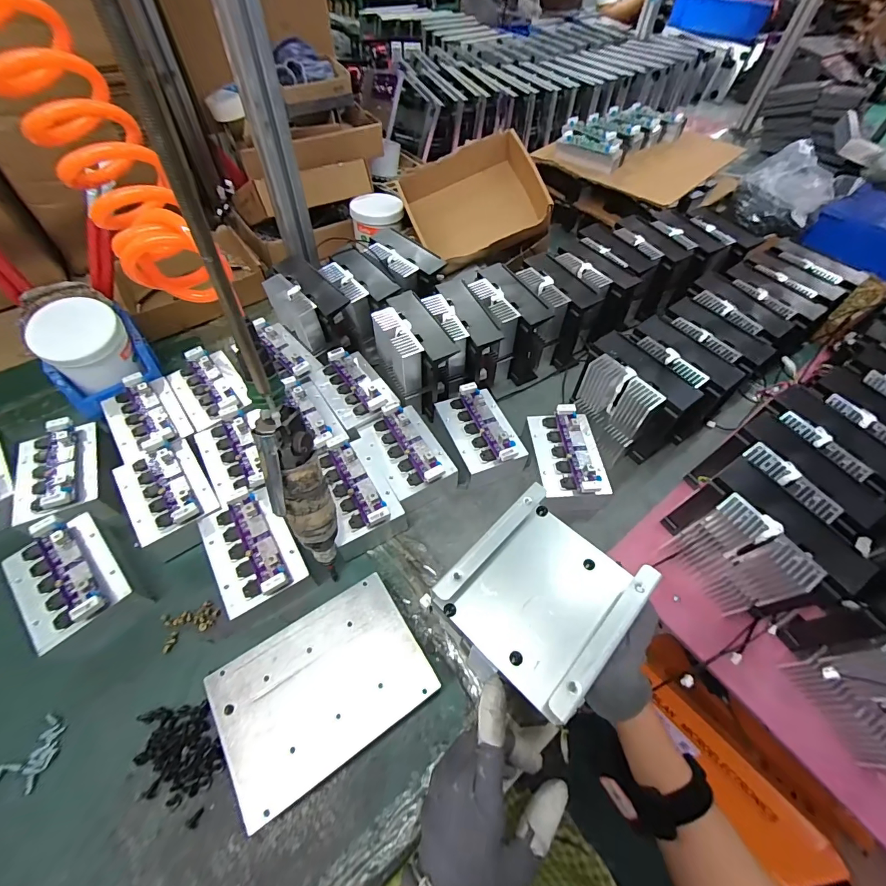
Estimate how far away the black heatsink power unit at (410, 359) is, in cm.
55.6
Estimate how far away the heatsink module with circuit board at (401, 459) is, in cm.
51.2
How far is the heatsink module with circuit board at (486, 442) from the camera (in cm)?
53.7
